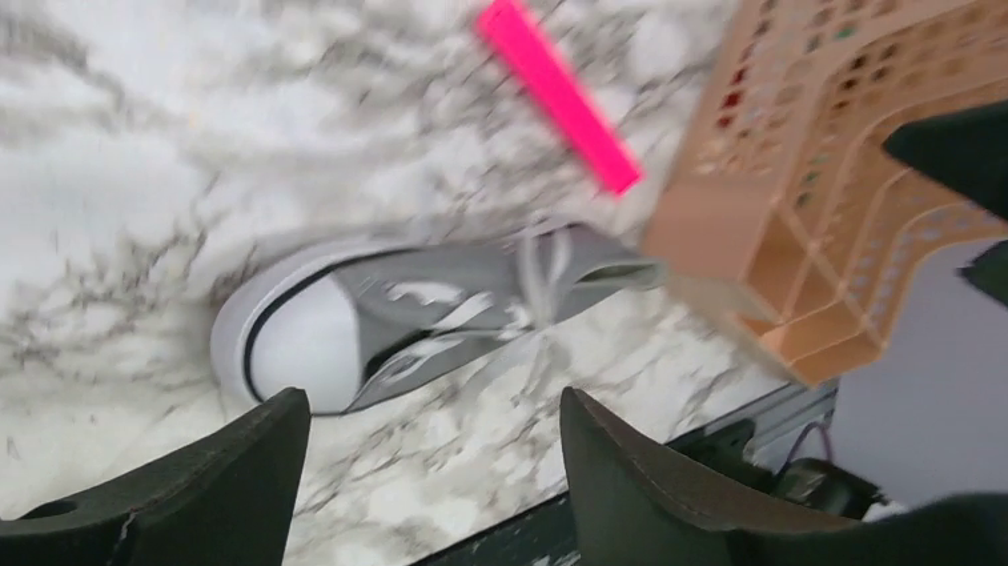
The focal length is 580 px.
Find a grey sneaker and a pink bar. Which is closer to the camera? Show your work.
Grey sneaker: at (370, 313), depth ≈ 26.6 cm
Pink bar: at (507, 29), depth ≈ 31.6 cm
Compare the depths: 26.6 < 31.6
Closer: grey sneaker
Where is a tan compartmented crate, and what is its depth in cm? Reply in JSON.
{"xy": [798, 225], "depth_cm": 40.6}
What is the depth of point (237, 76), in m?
0.252
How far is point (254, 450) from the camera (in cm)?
10.5
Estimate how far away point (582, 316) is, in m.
0.428
